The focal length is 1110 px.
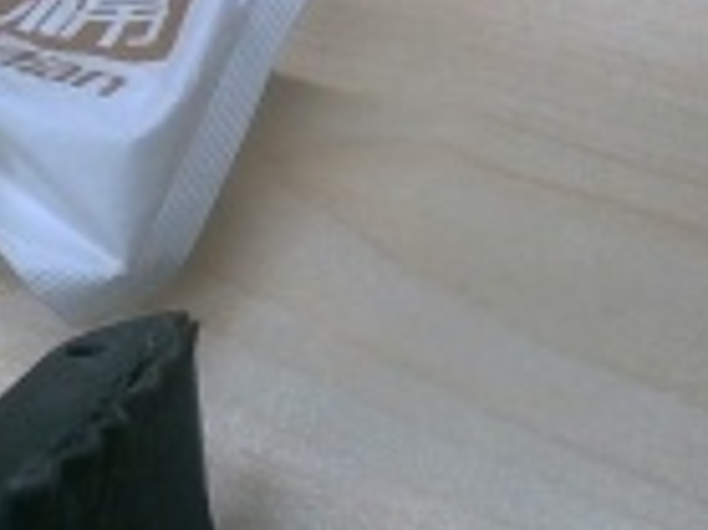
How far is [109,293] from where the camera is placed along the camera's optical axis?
10.7cm

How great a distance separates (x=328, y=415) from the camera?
112mm

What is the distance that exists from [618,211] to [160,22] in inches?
2.06

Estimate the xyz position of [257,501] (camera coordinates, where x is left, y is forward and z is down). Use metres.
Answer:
(0.009, 0.108, 0.023)

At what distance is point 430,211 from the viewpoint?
12.4cm

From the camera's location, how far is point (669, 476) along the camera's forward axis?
0.104 meters

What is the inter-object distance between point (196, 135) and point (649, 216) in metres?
0.049

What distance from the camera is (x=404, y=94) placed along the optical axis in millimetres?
133

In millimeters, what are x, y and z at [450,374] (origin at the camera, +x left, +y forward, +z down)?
(-10, 113, 11)

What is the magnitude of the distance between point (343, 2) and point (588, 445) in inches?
2.59

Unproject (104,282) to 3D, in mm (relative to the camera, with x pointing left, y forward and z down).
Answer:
(23, 106, 2)

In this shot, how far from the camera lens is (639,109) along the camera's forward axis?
0.420 ft

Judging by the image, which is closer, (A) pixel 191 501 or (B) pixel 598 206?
(A) pixel 191 501

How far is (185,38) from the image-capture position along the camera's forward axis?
113 mm

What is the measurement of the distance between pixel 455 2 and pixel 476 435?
0.058 m

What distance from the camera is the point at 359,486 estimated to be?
0.108 m

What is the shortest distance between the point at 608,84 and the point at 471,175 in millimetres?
21

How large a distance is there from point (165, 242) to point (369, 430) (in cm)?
2.7

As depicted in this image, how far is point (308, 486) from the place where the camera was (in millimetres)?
108
